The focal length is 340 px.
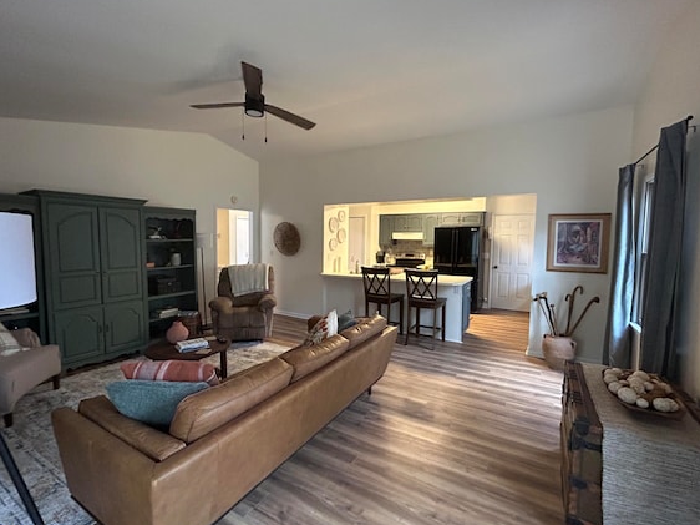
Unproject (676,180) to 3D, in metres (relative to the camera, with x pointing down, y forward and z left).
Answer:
(-0.52, 2.08, -2.06)

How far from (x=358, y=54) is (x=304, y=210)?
3.53 m

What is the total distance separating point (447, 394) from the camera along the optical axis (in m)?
3.19

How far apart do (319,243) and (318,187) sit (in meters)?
0.97

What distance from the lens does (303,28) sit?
238 centimetres

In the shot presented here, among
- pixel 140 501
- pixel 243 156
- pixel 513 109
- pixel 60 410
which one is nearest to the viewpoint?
pixel 140 501

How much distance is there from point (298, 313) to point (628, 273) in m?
4.90

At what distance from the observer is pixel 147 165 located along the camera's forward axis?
4.86 metres

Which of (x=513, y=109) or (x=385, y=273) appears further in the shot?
(x=385, y=273)

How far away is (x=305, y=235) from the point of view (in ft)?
20.2

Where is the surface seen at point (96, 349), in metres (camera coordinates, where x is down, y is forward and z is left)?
(1.00, 3.95, 2.88)

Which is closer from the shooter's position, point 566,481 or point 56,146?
point 566,481

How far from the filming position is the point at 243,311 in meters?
4.67

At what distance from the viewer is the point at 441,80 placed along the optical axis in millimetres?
3297

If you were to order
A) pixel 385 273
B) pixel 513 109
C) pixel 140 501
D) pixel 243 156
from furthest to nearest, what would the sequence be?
pixel 243 156 → pixel 385 273 → pixel 513 109 → pixel 140 501

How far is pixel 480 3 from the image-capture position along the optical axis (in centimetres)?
212

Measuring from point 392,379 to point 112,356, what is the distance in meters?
3.33

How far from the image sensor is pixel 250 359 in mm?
4113

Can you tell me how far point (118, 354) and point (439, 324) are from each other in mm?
4192

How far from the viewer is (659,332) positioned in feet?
7.08

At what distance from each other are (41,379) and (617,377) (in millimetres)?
4203

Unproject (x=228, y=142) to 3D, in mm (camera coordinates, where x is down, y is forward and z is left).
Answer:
(-2040, 5848, 2063)

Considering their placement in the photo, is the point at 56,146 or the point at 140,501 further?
the point at 56,146
